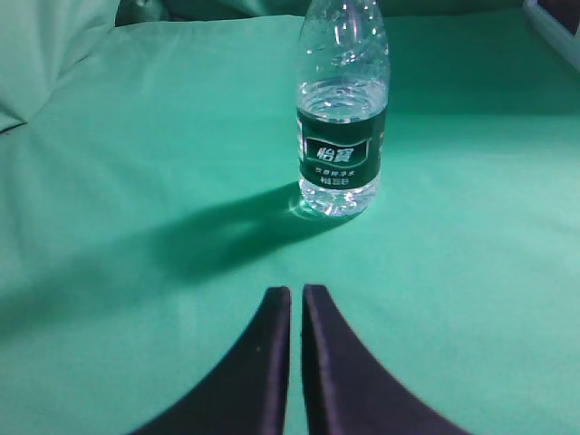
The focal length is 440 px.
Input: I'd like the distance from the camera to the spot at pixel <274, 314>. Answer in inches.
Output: The spot at pixel <274, 314> sits about 3.9 inches away.
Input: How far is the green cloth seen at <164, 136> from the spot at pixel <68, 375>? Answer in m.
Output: About 0.245 metres.
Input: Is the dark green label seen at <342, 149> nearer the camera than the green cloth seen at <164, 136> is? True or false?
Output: True.
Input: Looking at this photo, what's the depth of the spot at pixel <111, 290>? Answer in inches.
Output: 11.5 inches or so.
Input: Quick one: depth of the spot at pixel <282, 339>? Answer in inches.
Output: The depth is 3.5 inches.
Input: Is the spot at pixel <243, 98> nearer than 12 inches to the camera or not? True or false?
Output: False.
